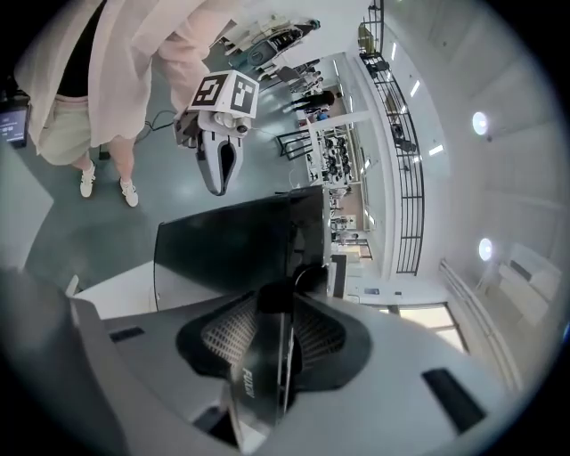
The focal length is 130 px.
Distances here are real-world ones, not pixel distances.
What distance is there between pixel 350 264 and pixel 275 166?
4506 mm

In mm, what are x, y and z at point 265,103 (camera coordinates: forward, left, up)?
(2333, 276, 2655)

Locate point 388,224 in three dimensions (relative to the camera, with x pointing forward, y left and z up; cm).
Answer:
(357.0, -349.3, 1.9)

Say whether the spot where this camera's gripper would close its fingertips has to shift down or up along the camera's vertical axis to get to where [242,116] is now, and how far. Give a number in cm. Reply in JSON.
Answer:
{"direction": "up", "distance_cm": 23.5}

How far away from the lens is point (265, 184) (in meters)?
2.253

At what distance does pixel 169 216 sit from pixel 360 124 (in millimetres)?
5700

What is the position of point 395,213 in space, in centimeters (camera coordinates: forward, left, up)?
(333.3, -357.7, 37.2)

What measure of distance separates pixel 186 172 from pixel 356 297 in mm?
5019

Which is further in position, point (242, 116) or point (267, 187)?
point (267, 187)

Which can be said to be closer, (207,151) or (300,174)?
(207,151)

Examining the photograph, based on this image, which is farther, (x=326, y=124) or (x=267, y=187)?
(x=326, y=124)

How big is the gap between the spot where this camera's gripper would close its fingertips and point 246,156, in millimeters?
2139

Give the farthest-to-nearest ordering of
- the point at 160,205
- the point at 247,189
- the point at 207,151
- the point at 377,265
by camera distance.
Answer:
the point at 377,265 → the point at 247,189 → the point at 160,205 → the point at 207,151

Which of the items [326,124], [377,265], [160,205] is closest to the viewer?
[160,205]

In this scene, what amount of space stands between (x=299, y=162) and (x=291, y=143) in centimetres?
72.7

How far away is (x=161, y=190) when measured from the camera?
980 millimetres

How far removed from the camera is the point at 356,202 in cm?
549.2

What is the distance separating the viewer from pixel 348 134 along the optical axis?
143.16 inches

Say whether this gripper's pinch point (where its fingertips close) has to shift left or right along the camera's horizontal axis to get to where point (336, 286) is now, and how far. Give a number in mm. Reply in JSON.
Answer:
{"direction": "right", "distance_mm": 136}

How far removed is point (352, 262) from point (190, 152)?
5655 mm

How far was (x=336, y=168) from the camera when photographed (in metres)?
3.894

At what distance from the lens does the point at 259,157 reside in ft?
7.018

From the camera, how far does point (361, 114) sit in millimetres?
2891

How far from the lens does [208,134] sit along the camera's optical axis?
17.0 centimetres

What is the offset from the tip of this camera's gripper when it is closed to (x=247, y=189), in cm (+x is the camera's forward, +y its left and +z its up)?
(177.1, 44.6, 57.6)

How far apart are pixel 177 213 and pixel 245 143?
4.740 ft

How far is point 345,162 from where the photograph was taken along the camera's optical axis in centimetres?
380.5
